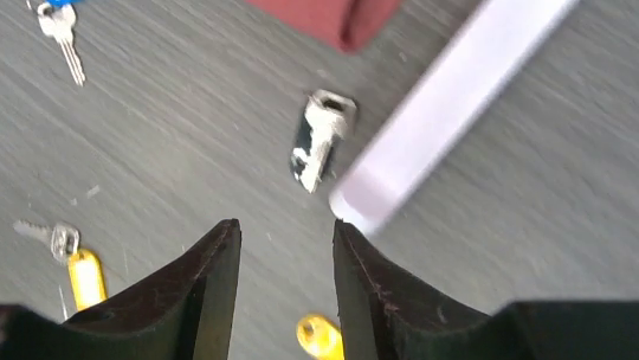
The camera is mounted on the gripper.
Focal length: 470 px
to get centred horizontally in the frame, the silver key at pixel x=57, y=21 needs to go right.
Toward the yellow-tagged key at pixel x=83, y=265, the silver key at pixel x=57, y=21 must move in the image in this vertical direction: down.
On the horizontal axis of the image, the yellow-tagged key at pixel x=83, y=265 is positioned relative to the gripper on the left.
